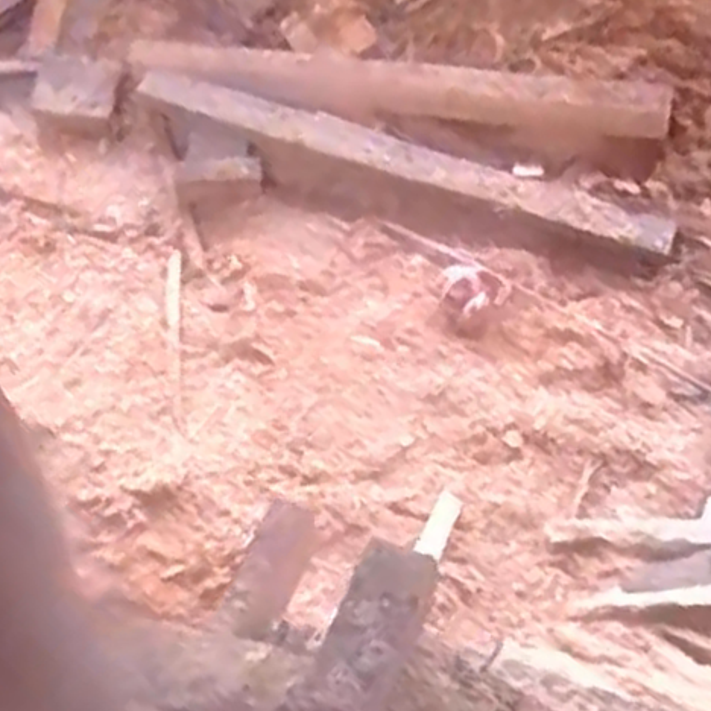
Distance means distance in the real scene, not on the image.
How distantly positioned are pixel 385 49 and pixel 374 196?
284mm

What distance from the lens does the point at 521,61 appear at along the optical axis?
161.7 cm

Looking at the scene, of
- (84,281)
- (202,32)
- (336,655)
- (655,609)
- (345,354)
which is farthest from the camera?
(202,32)

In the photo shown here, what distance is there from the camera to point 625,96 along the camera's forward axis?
5.093ft

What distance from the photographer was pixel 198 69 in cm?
167.2

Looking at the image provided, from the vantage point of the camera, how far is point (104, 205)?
1657 mm

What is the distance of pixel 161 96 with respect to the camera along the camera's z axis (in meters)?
1.70

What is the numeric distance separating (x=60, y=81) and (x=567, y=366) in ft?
3.22

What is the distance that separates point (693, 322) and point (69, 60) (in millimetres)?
1105

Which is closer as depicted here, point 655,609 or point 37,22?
point 655,609

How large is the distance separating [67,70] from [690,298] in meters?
1.08

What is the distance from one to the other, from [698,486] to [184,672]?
75.4 cm

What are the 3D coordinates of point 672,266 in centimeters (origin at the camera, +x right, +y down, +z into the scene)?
(43.6, -12.2, 146.4)

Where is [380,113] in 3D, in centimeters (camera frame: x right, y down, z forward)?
(3.8, -36.1, 160.8)

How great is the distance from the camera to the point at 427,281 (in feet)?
4.99

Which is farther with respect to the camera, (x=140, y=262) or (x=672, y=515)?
(x=140, y=262)

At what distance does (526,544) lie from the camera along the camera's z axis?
4.141 ft

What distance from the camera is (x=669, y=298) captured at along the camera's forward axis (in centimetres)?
144.7

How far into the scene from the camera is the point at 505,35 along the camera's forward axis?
5.360ft

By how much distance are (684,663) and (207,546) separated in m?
0.57

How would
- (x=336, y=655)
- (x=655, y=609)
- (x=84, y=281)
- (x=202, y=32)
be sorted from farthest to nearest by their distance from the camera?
(x=202, y=32), (x=84, y=281), (x=655, y=609), (x=336, y=655)

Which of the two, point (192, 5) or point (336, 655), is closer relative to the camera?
point (336, 655)

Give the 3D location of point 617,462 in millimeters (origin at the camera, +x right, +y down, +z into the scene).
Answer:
(321, 131, 1297)
